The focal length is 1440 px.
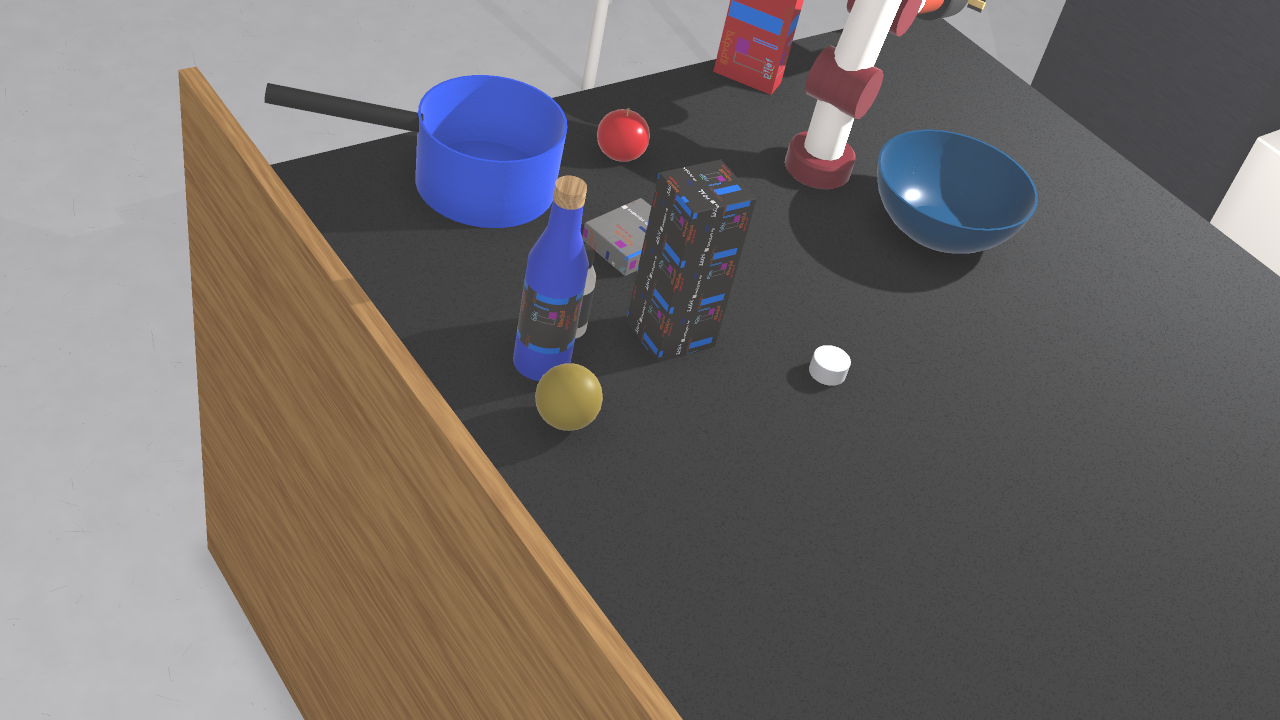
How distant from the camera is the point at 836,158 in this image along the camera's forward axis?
1797mm

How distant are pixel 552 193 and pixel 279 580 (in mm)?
597

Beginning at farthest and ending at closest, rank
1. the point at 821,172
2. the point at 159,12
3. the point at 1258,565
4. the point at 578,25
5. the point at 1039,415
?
the point at 578,25
the point at 159,12
the point at 821,172
the point at 1039,415
the point at 1258,565

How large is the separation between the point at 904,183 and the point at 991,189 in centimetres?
10.9

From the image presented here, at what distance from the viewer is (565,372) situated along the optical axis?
1.400 meters

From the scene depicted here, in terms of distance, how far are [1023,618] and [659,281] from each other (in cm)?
48.8

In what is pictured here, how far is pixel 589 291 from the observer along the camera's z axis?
1.493 metres

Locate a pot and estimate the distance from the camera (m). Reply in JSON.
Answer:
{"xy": [473, 130], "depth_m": 1.739}

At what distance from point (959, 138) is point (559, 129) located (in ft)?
1.683

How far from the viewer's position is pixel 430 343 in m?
1.491

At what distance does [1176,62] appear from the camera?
9.426 feet

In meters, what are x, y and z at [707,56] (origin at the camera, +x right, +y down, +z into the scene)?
(0.153, -0.689, 3.264)

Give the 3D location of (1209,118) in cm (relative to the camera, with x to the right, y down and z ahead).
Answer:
(112.9, -47.9, 284.9)

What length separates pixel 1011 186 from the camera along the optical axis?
178.6cm

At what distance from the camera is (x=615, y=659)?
3.538 ft

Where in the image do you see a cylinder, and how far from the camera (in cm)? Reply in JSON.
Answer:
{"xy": [829, 365], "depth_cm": 153.8}

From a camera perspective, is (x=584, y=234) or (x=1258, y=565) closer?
(x=1258, y=565)

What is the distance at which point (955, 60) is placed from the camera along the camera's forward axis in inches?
82.48

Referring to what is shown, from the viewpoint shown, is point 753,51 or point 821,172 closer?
point 821,172
